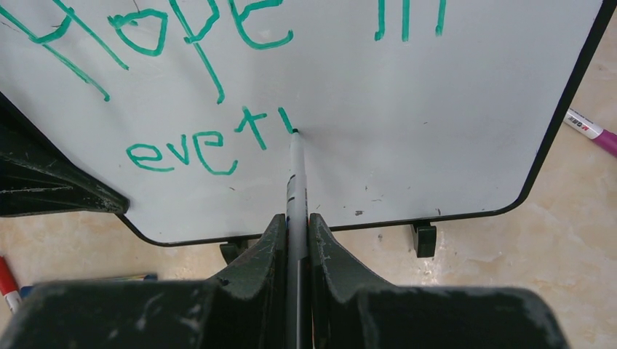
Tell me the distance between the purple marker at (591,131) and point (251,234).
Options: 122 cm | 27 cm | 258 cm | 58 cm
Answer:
27 cm
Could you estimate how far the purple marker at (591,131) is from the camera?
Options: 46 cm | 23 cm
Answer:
23 cm
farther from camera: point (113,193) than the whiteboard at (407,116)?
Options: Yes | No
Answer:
Yes
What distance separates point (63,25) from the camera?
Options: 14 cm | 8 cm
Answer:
14 cm
